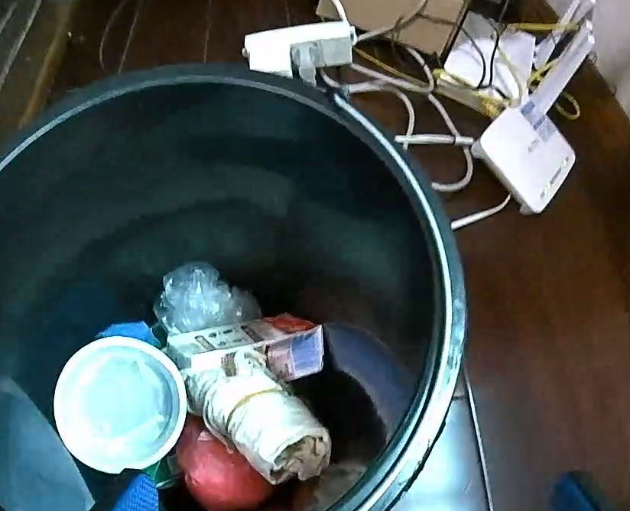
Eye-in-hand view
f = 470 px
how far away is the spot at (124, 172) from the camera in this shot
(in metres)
About 0.267 m.

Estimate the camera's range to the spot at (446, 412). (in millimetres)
About 160 mm.

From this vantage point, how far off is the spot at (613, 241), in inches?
About 20.9 in.

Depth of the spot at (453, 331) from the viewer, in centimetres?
About 17.4 cm.

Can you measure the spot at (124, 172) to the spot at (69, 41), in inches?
About 15.6 in.

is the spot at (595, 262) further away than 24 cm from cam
Yes.

